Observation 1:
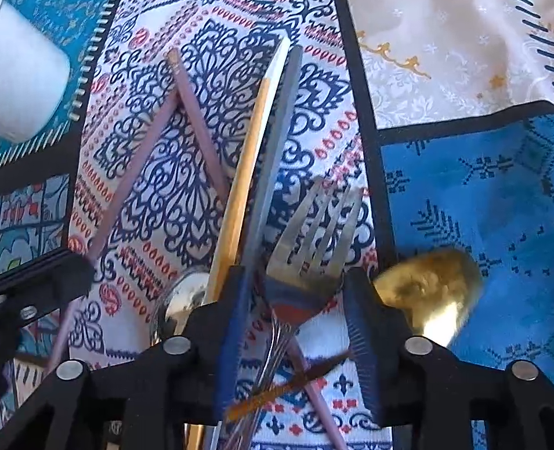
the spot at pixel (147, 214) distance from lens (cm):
16.7
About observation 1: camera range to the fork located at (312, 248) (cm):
12.7
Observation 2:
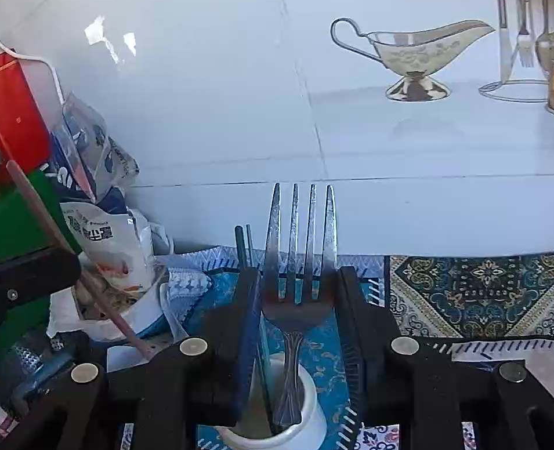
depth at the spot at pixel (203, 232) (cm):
49.0
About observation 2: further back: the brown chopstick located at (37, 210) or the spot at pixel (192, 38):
spot at pixel (192, 38)
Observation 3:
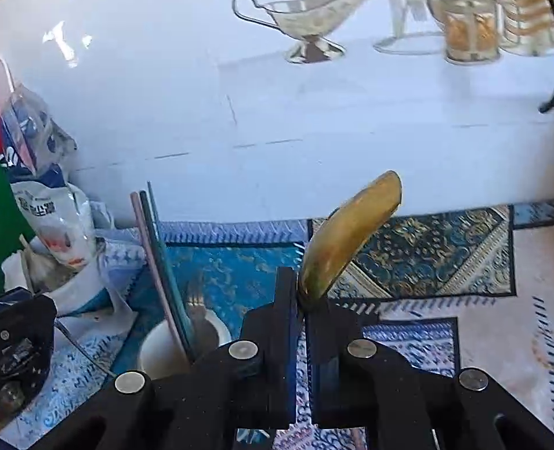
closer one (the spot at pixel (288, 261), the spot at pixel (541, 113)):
spot at pixel (541, 113)
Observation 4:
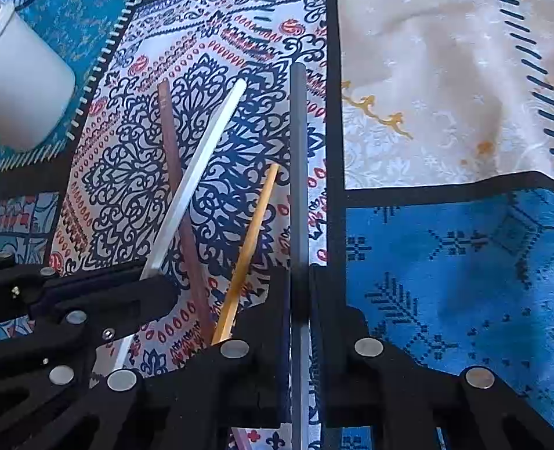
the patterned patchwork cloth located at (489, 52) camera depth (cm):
13.3
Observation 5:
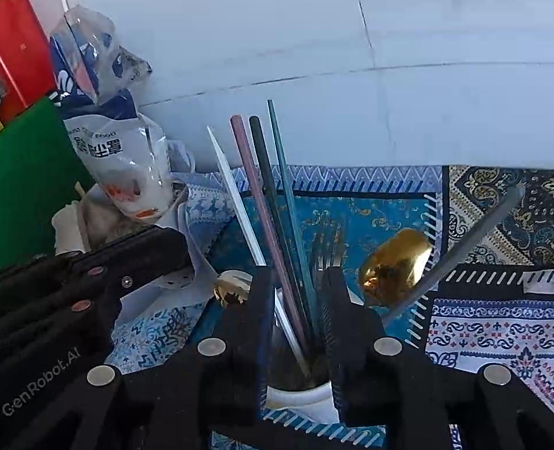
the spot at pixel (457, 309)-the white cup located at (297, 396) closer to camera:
white cup located at (297, 396)
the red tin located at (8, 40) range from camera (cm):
33.0
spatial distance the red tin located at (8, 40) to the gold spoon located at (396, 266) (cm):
52.3
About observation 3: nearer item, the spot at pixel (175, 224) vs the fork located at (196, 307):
fork located at (196, 307)
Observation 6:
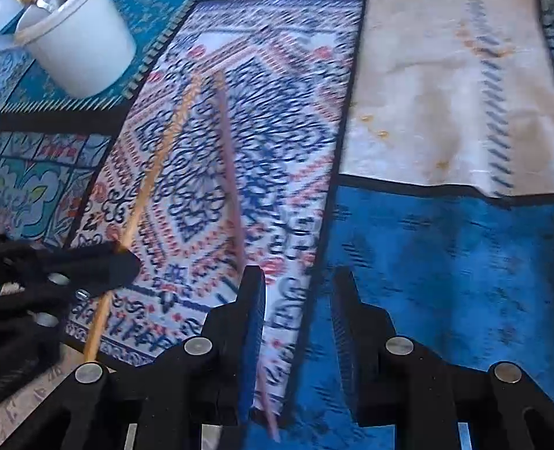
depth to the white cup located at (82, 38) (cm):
22.8
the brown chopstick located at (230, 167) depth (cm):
21.6
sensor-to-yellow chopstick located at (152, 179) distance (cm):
22.6
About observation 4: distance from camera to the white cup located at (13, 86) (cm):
18.3
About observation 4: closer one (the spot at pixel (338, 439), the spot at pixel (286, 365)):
spot at pixel (286, 365)
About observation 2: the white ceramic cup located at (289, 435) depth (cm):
24.7
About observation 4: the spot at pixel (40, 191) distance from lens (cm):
20.9
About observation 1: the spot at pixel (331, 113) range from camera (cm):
14.4
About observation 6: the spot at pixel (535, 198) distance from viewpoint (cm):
16.3
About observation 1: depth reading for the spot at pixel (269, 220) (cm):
14.3
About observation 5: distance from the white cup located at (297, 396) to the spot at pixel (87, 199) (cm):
37.7
